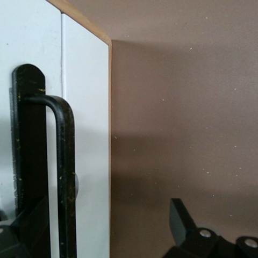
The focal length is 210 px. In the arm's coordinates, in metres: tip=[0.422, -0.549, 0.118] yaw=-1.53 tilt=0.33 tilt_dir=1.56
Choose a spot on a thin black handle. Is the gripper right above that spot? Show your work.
Thin black handle: pixel (65, 177)
Going straight down, the gripper lands at: (145, 169)
Error right in the picture ≈ -0.017 m
Error up in the picture ≈ 0.034 m, after correcting for the viewing angle (in raw pixels, the point is below the landing spot)
Picture right, in the arm's axes = (cos(yaw), sin(yaw)) = (cos(-1.53), sin(-1.53)) = (0.041, -0.999)
Picture up, in the arm's axes = (-sin(yaw), cos(yaw)) = (0.999, 0.041)
Move = error right × picture right + error up × picture up = -0.017 × (0.041, -0.999) + 0.034 × (0.999, 0.041) = (0.033, 0.018) m
New position = tip + move = (0.422, -0.549) + (0.033, 0.018) = (0.455, -0.531) m
Length of the move = √(0.033² + 0.018²) = 0.038 m
Lined up (within 0.02 m)? 0.038 ≥ 0.02, so no
